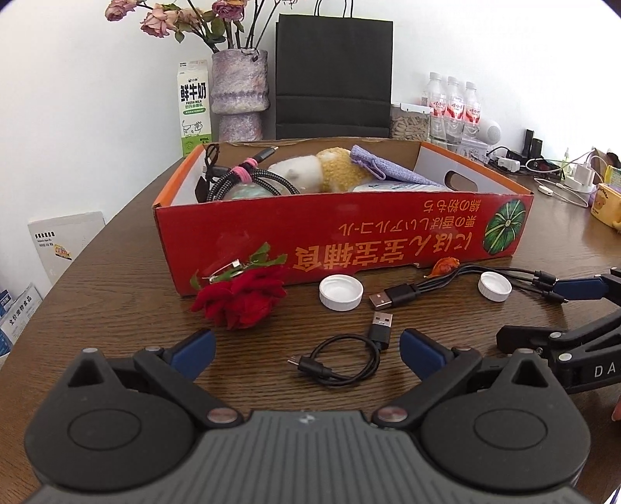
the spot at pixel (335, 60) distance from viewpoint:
51.5 centimetres
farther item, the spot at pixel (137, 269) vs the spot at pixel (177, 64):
the spot at pixel (177, 64)
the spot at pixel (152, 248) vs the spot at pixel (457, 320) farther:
the spot at pixel (152, 248)
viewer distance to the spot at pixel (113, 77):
54.1 centimetres
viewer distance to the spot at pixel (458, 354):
8.9 centimetres
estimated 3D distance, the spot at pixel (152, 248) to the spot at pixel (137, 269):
3.7 centimetres
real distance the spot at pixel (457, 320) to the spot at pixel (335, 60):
57.9 centimetres
